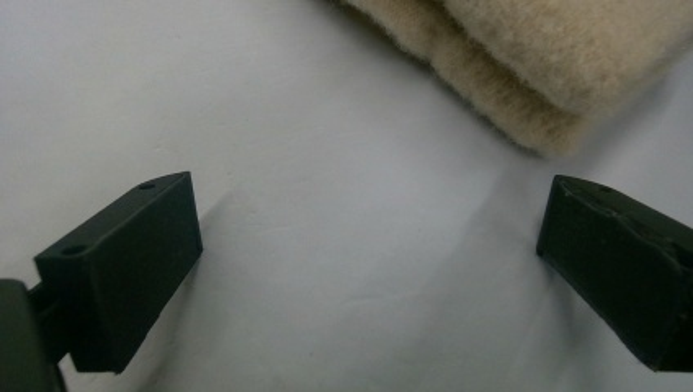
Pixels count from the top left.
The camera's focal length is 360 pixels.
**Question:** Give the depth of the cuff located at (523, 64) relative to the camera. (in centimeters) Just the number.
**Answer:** 8.8

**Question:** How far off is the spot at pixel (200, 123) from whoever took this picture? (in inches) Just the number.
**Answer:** 4.5

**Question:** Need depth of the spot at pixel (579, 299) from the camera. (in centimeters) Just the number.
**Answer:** 9.5

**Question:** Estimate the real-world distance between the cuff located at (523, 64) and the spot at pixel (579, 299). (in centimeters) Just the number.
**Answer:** 6.4

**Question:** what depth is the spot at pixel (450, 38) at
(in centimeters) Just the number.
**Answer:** 10.9

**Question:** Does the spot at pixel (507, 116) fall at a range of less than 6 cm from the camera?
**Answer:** No

